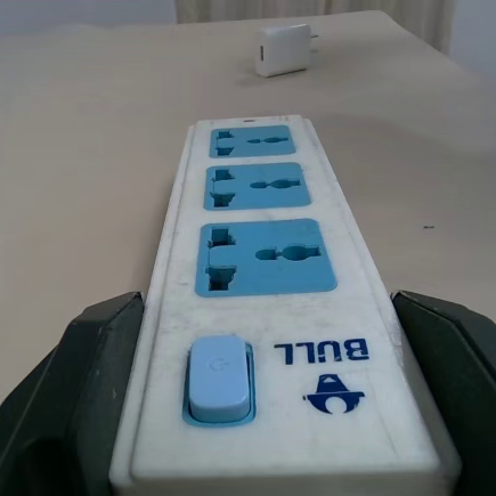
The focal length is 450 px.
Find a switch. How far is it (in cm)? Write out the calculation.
Pixel: (219, 390)
Endpoints: (188, 379), (249, 379)
Size in the image = 249 - 188 = 61 px
Real size ≈ 1.1 cm
Distance = focal length · real size / size in the image = 450 · 1.1 / 61 = 8.1 cm
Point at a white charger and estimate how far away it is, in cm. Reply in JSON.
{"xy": [283, 46], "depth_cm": 36.5}
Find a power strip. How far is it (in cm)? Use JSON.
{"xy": [281, 415], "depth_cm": 7.6}
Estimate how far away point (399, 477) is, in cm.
6.9
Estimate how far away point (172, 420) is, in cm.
7.6
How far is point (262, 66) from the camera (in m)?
0.370
